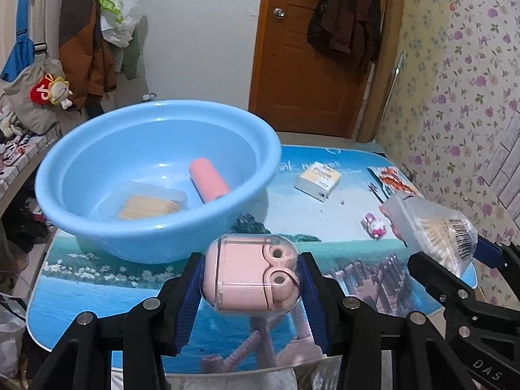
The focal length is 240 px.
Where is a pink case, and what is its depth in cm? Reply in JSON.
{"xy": [251, 272], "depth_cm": 9.8}
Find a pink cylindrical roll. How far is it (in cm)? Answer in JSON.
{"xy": [210, 186], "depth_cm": 26.9}
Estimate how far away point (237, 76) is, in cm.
143.8
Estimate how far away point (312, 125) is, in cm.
173.4
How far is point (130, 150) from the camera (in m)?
0.29
